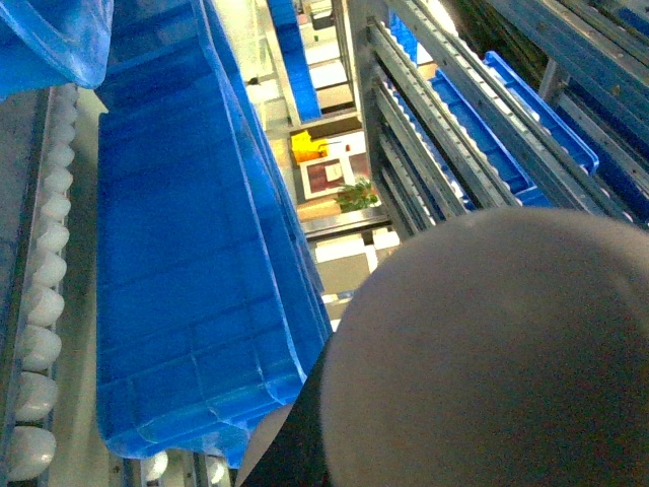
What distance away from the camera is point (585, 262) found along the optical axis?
0.07 m

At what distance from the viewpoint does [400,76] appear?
1.04m

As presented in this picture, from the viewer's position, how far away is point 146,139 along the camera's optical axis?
482 mm

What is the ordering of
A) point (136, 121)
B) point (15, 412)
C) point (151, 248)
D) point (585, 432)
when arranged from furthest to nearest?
point (136, 121) → point (151, 248) → point (15, 412) → point (585, 432)

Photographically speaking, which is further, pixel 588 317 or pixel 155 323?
pixel 155 323

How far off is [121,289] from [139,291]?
18 mm

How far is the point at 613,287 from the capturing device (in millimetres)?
62

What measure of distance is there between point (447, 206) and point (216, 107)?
0.69 meters

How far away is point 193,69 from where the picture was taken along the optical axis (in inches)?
21.55

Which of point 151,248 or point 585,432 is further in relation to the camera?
point 151,248

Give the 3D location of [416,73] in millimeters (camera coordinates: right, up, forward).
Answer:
(206, 448, 1022)

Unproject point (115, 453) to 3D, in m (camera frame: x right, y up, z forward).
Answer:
(-0.177, -0.163, 0.328)

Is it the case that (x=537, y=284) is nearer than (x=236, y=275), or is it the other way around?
(x=537, y=284)

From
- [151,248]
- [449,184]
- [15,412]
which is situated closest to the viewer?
[15,412]

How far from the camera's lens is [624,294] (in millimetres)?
61

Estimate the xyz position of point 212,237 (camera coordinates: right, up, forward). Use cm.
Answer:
(-11.7, 1.4, 39.4)

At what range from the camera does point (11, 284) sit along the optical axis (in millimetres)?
341

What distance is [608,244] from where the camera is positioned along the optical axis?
0.07 meters

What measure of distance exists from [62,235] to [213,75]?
0.28m

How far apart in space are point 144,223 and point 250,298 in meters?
0.15

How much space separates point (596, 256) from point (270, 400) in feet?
1.01

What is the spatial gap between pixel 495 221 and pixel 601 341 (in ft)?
0.09

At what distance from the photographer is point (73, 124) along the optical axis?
487 millimetres
